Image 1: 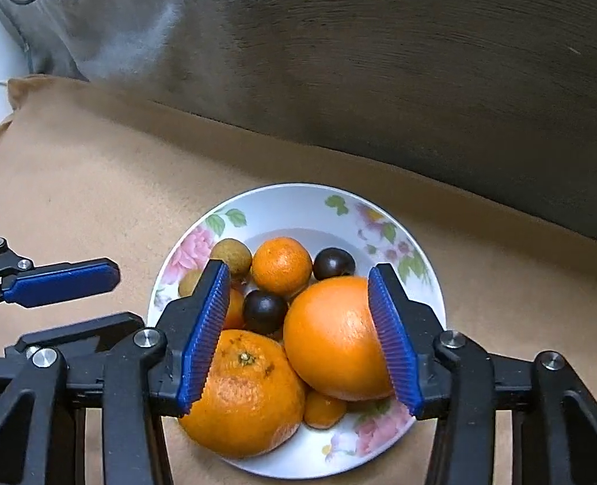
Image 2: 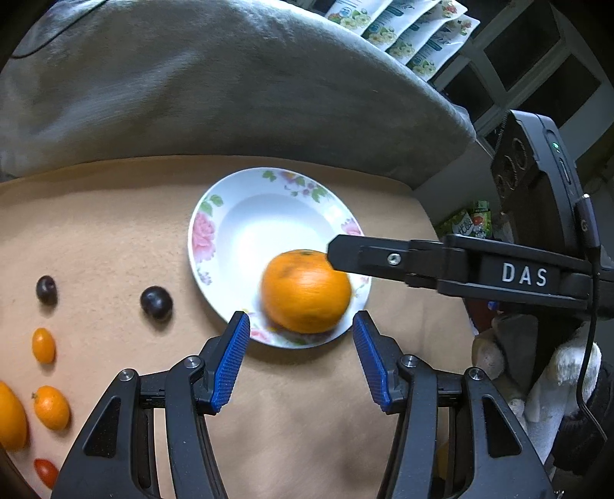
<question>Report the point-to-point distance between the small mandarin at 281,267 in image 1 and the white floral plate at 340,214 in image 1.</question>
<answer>It's about 4.9 centimetres.</answer>
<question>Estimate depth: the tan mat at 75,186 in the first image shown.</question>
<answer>Close to 30.6 centimetres.</answer>
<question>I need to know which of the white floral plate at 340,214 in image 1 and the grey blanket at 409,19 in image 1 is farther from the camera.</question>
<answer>That would be the white floral plate.</answer>
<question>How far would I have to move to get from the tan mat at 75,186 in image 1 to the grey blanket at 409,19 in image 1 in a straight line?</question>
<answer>I'd say 33.6 centimetres.</answer>
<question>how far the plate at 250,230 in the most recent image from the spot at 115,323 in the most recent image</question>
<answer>Best guess: 14.1 centimetres.</answer>
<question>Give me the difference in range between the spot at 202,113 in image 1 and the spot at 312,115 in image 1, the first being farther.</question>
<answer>The spot at 202,113 in image 1 is 5.0 centimetres farther back.</answer>
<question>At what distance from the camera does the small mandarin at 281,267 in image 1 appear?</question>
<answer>That's 20.6 centimetres.</answer>
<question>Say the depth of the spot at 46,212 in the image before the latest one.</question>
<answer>Its depth is about 30.7 centimetres.</answer>
